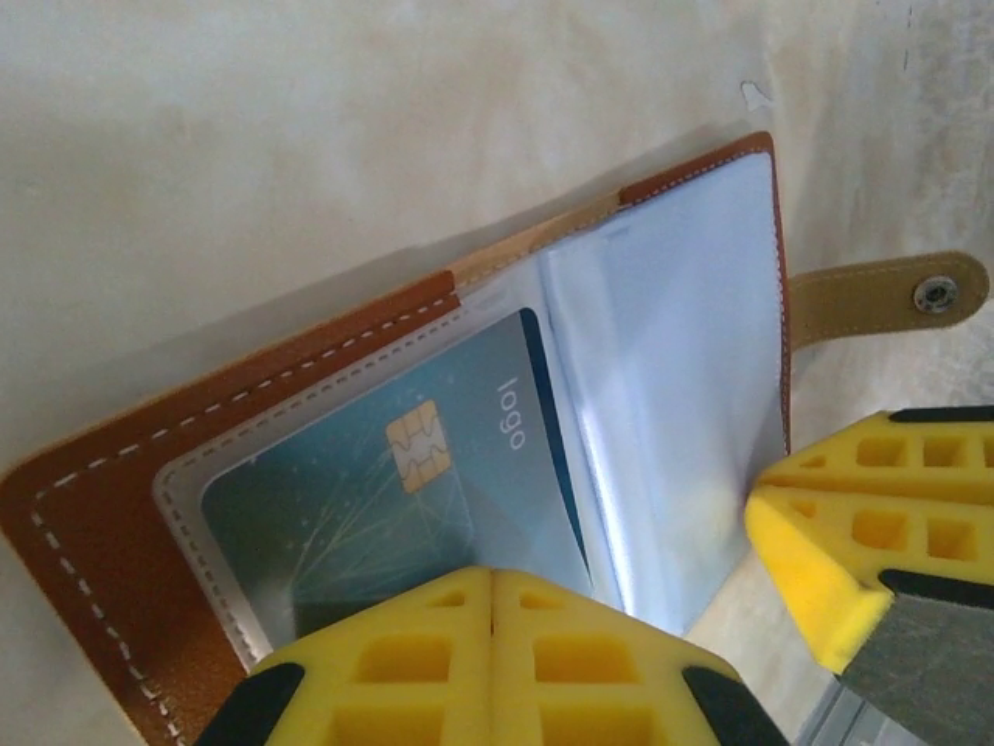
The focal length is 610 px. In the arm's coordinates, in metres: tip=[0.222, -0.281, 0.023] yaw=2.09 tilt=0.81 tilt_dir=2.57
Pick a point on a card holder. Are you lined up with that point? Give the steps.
Card holder: pixel (86, 519)
Going straight down, the gripper lands at: (449, 579)
Offset right in the picture ≈ -0.051 m
Offset up in the picture ≈ 0.023 m
Picture right, in the arm's axes = (cos(yaw), sin(yaw)) = (cos(2.09), sin(2.09)) = (-0.496, 0.868)
Picture up, in the arm's axes = (-sin(yaw), cos(yaw)) = (-0.868, -0.496)
Move = offset right * picture right + offset up * picture up = -0.051 * (-0.496, 0.868) + 0.023 * (-0.868, -0.496) = (0.005, -0.056) m
Goal = tip + move = (0.222, -0.281) + (0.005, -0.056) = (0.227, -0.337) m
Distance to move = sqrt(0.005^2 + (-0.056)^2) = 0.056 m
Lined up (within 0.02 m)? 0.056 >= 0.02, so no
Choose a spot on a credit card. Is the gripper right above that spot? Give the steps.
Credit card: pixel (375, 513)
Going straight down, the gripper lands at: (449, 579)
Offset right in the picture ≈ -0.020 m
Offset up in the picture ≈ 0.018 m
Picture right, in the arm's axes = (cos(yaw), sin(yaw)) = (cos(2.09), sin(2.09)) = (-0.496, 0.868)
Picture up, in the arm's axes = (-sin(yaw), cos(yaw)) = (-0.868, -0.496)
Move = offset right * picture right + offset up * picture up = -0.020 * (-0.496, 0.868) + 0.018 * (-0.868, -0.496) = (-0.006, -0.026) m
Goal = tip + move = (0.222, -0.281) + (-0.006, -0.026) = (0.216, -0.307) m
Distance to move = sqrt((-0.006)^2 + (-0.026)^2) = 0.027 m
Lined up (within 0.02 m)? 0.027 >= 0.02, so no
